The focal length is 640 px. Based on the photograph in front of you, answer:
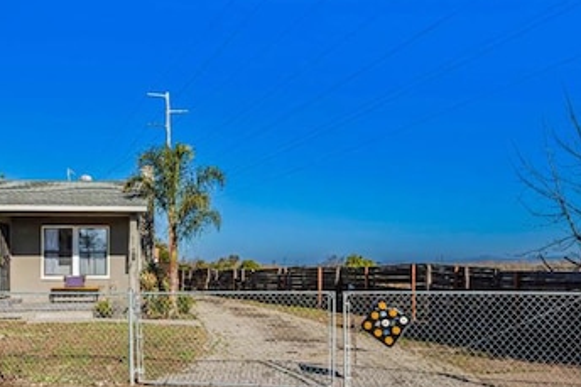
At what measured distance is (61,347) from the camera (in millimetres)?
10831

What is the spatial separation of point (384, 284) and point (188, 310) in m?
6.22

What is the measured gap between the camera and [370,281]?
20.9 metres

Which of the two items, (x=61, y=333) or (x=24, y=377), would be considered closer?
(x=24, y=377)

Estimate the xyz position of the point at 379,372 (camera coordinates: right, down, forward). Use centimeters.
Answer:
(129, 264, 934)

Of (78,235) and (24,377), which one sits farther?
(78,235)

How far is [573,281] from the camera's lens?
13.1 metres

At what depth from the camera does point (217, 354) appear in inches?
427

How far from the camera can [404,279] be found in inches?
752

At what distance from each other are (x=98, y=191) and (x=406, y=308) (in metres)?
9.30

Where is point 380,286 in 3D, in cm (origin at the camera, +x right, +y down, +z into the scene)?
(281, 296, 2030)

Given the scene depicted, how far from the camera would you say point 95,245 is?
17.1m

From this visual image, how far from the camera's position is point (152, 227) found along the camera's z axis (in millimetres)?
20118

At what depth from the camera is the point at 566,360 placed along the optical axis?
10677mm

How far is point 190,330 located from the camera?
1386 centimetres

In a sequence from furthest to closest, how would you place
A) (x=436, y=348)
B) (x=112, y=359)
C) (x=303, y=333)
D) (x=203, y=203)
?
(x=203, y=203)
(x=303, y=333)
(x=436, y=348)
(x=112, y=359)

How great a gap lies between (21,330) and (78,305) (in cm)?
272

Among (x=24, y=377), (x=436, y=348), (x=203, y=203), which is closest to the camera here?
(x=24, y=377)

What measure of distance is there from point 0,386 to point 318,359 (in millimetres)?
5057

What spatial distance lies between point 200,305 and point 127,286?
699 cm

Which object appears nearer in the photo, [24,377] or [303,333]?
[24,377]

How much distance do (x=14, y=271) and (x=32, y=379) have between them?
950 centimetres

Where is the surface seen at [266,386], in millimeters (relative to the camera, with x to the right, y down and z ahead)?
(-315, 2482, 8017)
